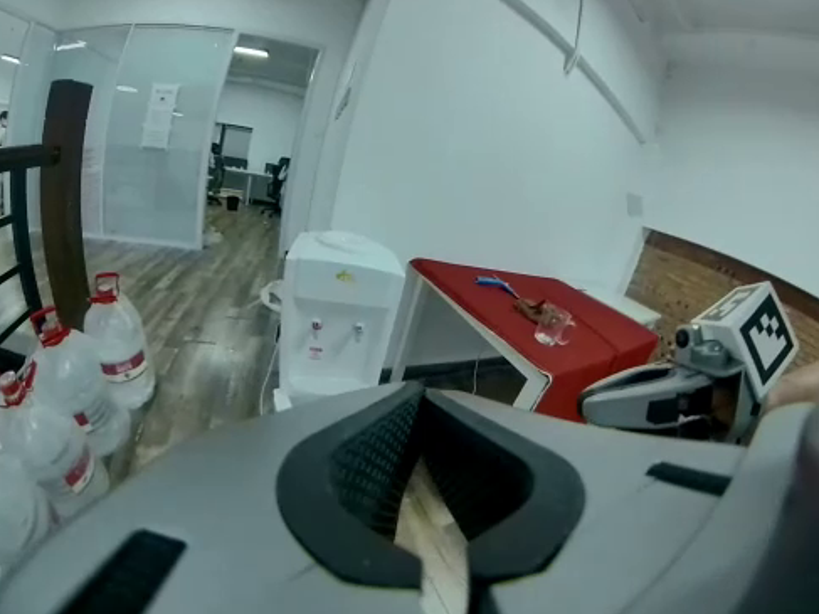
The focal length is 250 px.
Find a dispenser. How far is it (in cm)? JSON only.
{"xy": [332, 313], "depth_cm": 61.6}
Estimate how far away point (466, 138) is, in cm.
103.2
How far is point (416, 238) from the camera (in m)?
1.114
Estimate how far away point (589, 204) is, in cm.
155.8
